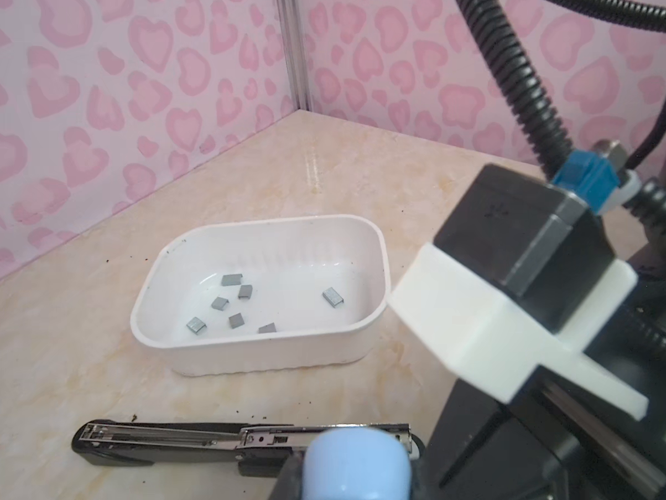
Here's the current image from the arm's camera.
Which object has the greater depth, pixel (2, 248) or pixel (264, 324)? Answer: pixel (2, 248)
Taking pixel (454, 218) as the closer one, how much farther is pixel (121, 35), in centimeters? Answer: 49.2 cm
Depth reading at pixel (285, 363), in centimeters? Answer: 35.6 cm
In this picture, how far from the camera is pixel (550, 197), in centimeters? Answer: 7.8 cm
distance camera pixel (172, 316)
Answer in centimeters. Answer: 41.7 cm
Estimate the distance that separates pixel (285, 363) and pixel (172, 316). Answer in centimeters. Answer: 14.8 cm
